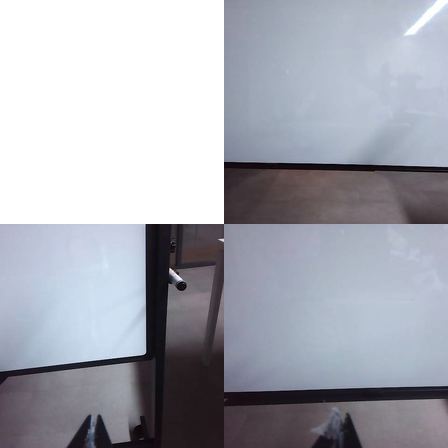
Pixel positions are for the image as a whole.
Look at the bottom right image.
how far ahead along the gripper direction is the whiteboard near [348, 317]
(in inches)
12.3 inches

